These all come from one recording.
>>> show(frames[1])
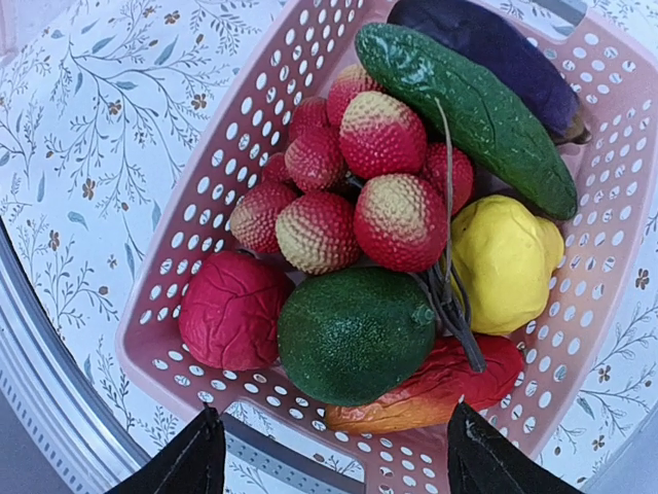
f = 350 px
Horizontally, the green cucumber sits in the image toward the right.
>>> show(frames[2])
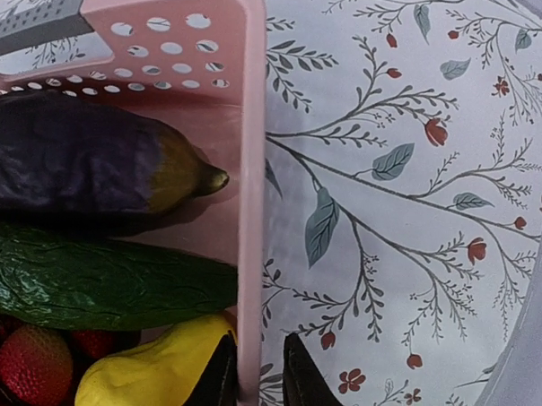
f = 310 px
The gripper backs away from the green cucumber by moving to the right.
